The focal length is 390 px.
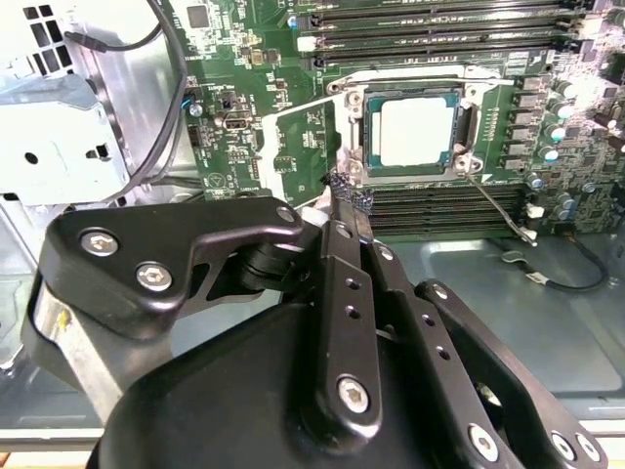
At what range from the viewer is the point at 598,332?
0.224m

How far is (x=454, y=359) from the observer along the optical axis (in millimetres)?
83

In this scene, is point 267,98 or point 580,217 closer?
point 267,98

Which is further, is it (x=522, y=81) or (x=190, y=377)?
(x=522, y=81)

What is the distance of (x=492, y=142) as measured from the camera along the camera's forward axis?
0.827 ft

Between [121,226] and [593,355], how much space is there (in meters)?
0.248

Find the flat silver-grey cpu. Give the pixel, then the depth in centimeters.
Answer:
(419,133), 24.1 centimeters

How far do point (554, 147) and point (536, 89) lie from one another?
45 millimetres

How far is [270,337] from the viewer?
77mm

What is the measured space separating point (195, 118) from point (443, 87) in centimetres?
15.5

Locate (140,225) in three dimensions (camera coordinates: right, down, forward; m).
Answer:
(-0.037, -0.002, 0.083)

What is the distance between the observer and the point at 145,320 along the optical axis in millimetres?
68

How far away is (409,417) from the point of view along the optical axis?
7.2cm

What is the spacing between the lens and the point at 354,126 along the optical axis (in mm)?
241

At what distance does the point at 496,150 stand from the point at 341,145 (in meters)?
0.103

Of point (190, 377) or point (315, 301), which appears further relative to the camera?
point (315, 301)

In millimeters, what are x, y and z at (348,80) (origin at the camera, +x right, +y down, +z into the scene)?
(22, -90, 229)

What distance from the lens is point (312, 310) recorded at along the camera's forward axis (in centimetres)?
8.9
